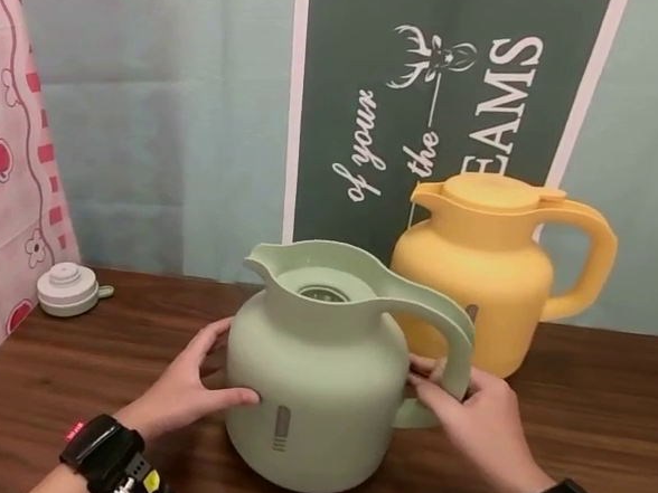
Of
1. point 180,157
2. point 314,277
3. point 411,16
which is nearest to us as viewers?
point 314,277

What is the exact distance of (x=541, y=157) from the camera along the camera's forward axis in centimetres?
70.0

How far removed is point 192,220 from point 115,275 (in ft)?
0.535

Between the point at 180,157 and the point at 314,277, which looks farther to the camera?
the point at 180,157

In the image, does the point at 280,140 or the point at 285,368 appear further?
the point at 280,140

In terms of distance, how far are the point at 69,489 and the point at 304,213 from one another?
48.9cm

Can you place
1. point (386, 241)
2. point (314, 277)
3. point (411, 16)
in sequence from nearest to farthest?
point (314, 277)
point (411, 16)
point (386, 241)

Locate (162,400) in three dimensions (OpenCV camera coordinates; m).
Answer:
(-0.142, 0.150, 0.439)

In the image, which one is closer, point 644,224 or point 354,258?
point 354,258

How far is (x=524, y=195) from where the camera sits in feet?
1.963

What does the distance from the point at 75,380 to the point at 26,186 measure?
29.7cm

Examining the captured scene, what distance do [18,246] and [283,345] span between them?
1.433 ft

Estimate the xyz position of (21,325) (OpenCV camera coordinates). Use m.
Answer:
(-0.426, 0.131, 0.657)

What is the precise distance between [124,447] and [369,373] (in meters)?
0.209

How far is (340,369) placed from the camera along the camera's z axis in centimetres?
43.5

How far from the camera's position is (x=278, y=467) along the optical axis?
48.4 cm

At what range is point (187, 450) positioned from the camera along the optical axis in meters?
0.537

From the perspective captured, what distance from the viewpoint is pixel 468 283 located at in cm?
58.8

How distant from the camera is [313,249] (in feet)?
1.550

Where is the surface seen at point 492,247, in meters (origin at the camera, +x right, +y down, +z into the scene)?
(0.157, 0.000, 0.591)

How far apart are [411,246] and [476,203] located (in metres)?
0.087

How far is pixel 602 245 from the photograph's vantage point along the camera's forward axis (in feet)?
2.009

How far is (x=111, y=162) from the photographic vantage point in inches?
27.04
